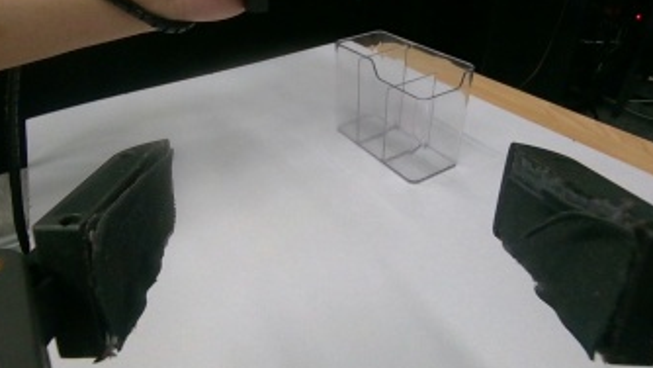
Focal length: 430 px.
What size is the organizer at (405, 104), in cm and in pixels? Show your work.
True size ≈ 12.1 cm
Edge pixels: (385, 164), (408, 41)
Apparent size = sqrt((408 - 385)^2 + (164 - 41)^2) = 125 px
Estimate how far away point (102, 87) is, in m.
1.233
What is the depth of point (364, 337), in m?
0.262
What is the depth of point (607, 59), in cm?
157.8
